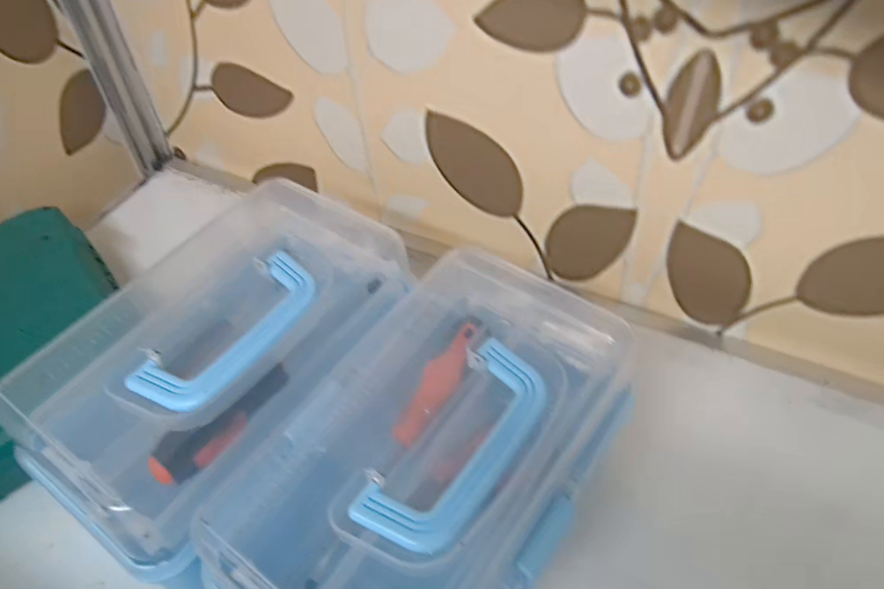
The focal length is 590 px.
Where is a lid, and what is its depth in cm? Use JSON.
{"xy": [360, 540], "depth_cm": 30.9}
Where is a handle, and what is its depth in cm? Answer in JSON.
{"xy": [178, 393], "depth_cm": 36.3}
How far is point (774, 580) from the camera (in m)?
0.394
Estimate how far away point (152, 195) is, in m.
0.699
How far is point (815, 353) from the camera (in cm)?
49.9
